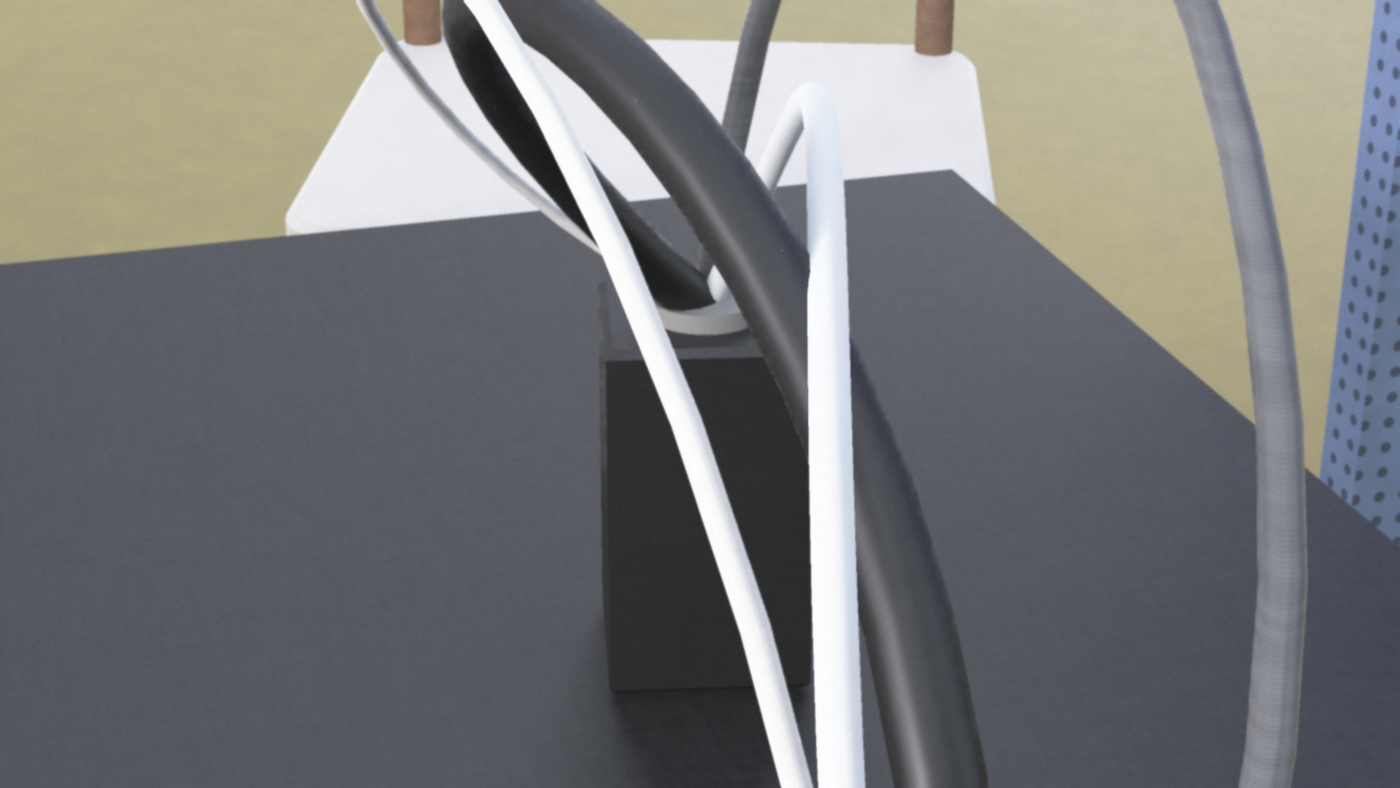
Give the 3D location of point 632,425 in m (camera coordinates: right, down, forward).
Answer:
(-0.017, 0.008, 0.637)

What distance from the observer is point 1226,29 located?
442 mm

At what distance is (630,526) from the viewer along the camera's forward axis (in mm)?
649

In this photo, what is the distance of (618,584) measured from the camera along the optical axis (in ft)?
2.150

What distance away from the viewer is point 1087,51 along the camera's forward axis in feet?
11.343

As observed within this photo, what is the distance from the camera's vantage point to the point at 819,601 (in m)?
0.333

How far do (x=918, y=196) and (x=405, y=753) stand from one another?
447mm

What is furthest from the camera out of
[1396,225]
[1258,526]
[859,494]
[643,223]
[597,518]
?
[1396,225]

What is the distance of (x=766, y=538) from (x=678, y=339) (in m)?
0.058

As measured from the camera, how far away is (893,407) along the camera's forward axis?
837 mm

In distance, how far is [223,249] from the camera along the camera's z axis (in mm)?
966

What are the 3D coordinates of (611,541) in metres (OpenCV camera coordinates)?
(-0.023, 0.038, 0.650)

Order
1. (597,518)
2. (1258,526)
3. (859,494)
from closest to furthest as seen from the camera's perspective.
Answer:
(859,494) < (1258,526) < (597,518)

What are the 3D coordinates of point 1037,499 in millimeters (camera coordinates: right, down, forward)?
(104, 32, 776)

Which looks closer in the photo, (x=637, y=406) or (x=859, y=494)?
(x=859, y=494)

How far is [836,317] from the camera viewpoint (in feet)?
1.202

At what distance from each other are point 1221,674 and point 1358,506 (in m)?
0.715

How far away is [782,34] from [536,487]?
2.799 m

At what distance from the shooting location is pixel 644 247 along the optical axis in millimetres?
620

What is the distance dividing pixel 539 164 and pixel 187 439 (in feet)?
0.901

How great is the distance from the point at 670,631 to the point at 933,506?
5.41 inches

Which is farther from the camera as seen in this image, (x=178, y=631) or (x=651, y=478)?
(x=178, y=631)
